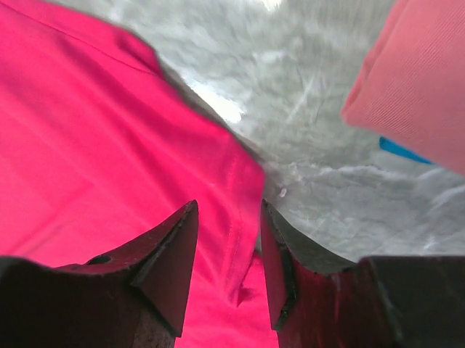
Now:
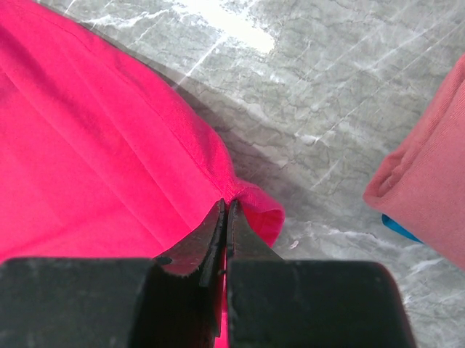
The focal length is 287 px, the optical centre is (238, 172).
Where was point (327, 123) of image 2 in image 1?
[289, 29]
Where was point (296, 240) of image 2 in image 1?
[283, 188]
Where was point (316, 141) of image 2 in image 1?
[280, 57]
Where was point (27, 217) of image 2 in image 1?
[20, 208]
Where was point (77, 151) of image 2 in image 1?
[37, 129]
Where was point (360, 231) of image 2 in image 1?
[358, 164]
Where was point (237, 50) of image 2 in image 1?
out of view
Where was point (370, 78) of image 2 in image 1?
out of view
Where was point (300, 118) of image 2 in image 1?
[255, 31]
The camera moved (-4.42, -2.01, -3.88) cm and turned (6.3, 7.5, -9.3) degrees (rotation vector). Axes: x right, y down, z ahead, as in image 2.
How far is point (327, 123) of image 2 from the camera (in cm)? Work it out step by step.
In image 1: (289, 29)
Lens distortion: small
Corrected for the turn = (289, 29) rotated by (-6.3, -7.5, 9.3) degrees = (268, 75)
Disparity in x = 268 - 327 = -59 px
Pixels from centre = 268 - 238 = 30 px
Depth = (focal length × move right - pixels from centre × move ahead) / disparity = (287 × (-4.42) - 30 × (-3.88)) / (-59) = (-1268.54 - (-116.4)) / (-59) = -1152.14 / (-59) = 19.5 cm
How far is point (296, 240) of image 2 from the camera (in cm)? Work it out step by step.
In image 1: (283, 188)
Lens distortion: small
Corrected for the turn = (283, 188) rotated by (-6.3, -7.5, 9.3) degrees = (240, 224)
Disparity in x = 240 - 296 = -56 px
Pixels from centre = 240 - 238 = 2 px
Depth = (focal length × move right - pixels from centre × move ahead) / disparity = (287 × (-4.42) - 2 × (-3.88)) / (-56) = (-1268.54 - (-7.76)) / (-56) = -1260.78 / (-56) = 22.5 cm
